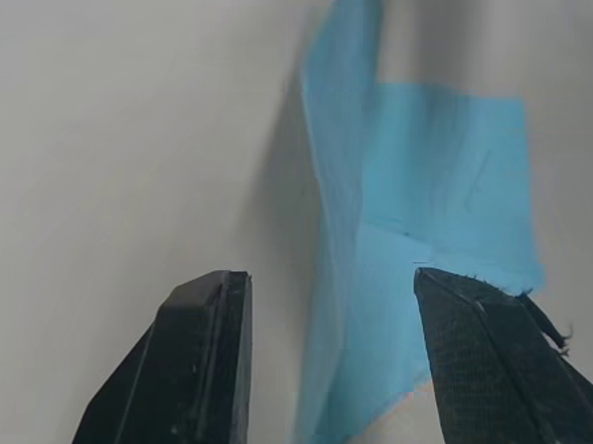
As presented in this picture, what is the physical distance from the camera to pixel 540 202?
0.588 feet

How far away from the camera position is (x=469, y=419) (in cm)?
7.3

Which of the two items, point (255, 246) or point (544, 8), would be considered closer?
point (255, 246)

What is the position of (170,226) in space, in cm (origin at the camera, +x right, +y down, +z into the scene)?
(-4.0, 0.2, 16.9)

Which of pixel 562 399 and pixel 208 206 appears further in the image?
pixel 208 206

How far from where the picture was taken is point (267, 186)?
178 mm

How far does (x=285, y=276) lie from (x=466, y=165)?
7.6 cm

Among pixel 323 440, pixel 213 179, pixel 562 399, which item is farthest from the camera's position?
pixel 213 179

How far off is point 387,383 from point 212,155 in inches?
3.83

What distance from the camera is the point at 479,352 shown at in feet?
0.228

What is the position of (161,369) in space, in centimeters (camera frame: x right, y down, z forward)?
(-1.6, 1.8, 6.3)

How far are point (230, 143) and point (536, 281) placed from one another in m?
0.110

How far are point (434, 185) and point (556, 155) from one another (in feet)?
0.169

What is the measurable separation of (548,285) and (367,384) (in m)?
0.068

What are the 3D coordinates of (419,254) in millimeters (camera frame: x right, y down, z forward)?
(37, 10, 160)

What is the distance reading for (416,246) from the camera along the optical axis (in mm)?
162

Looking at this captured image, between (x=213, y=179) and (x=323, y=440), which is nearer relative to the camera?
(x=323, y=440)

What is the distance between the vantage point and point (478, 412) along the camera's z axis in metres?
0.070

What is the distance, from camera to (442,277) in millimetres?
91

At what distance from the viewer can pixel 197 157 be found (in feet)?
0.604

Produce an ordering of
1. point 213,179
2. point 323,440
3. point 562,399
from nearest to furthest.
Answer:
point 562,399
point 323,440
point 213,179

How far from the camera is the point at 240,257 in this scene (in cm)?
16.2

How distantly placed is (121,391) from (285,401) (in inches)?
3.04
